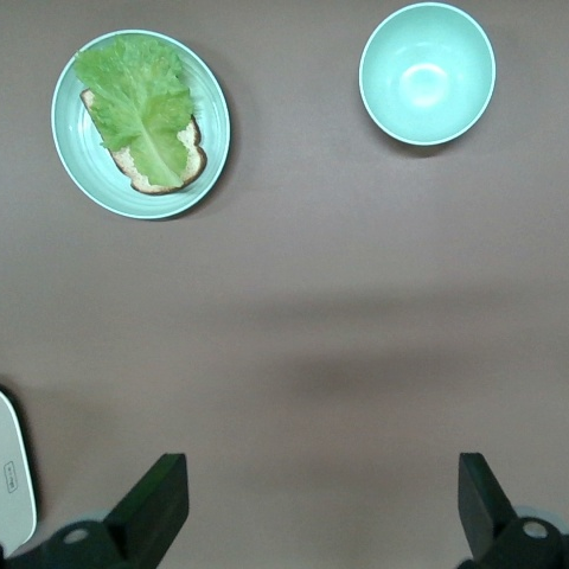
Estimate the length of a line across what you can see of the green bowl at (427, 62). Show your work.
Actual size ≈ 13.4 cm
Edge pixels: (359, 74), (494, 74)
Apparent size = 494 - 359 = 135 px
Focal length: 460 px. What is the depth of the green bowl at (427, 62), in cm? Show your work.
Depth = focal length * actual size / apparent size = 460 * 13.4 / 135 = 45.7 cm
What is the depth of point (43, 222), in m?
0.547
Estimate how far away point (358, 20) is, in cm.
49.6
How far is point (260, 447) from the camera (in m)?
0.589
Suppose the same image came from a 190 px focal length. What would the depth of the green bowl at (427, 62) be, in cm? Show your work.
Depth = focal length * actual size / apparent size = 190 * 13.4 / 135 = 18.9 cm
